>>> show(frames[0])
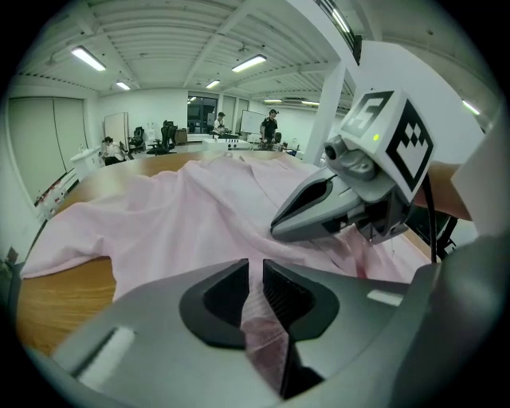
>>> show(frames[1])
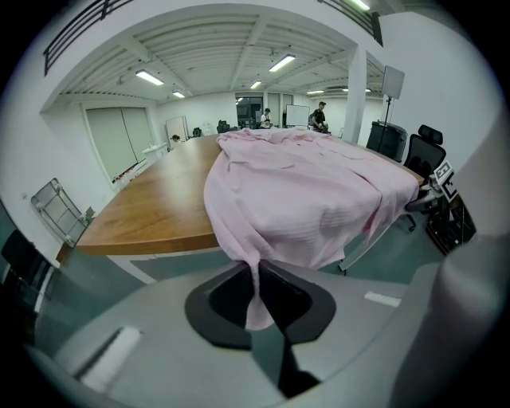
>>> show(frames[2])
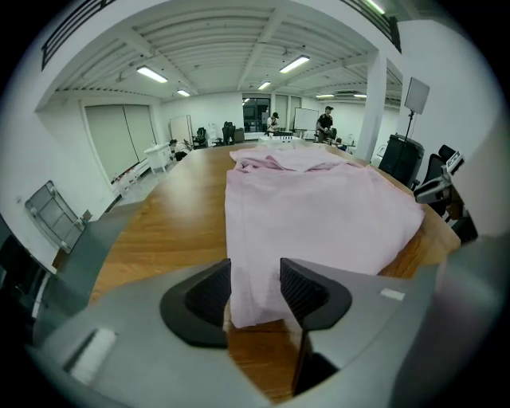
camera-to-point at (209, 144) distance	5414 mm
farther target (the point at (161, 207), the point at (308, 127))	the point at (308, 127)
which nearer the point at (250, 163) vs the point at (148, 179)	the point at (250, 163)
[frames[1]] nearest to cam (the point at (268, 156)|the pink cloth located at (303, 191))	the pink cloth located at (303, 191)
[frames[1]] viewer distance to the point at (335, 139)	481 mm
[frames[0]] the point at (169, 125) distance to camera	2506 mm
